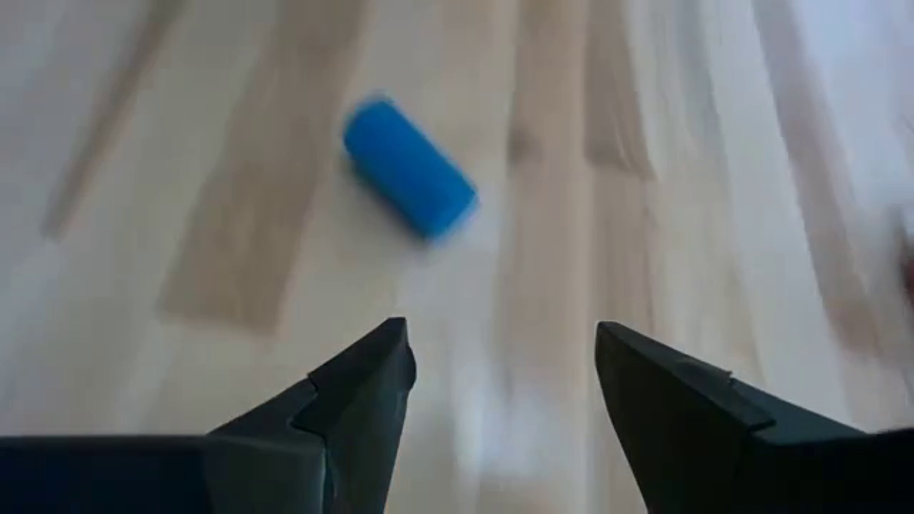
Question: Hey, is the cylinder within 7cm of your fingertips right now?
Answer: no

